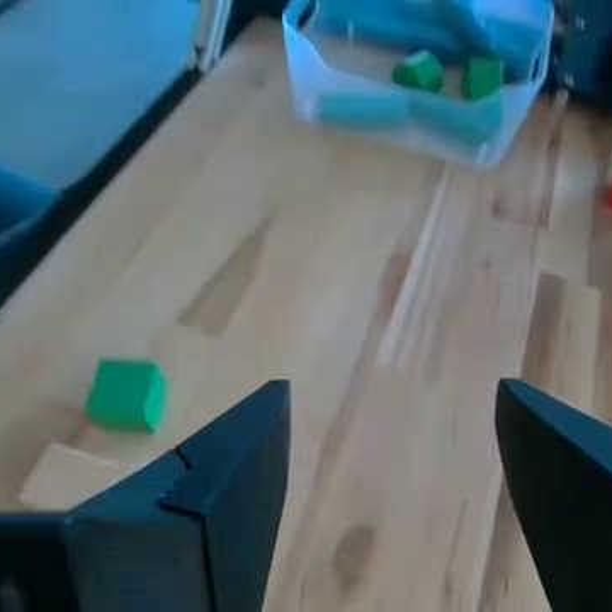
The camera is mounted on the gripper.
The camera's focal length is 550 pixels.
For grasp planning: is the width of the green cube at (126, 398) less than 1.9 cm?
No
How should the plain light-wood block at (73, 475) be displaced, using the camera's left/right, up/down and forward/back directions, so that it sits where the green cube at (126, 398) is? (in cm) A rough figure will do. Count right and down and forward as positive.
2, -3, 2
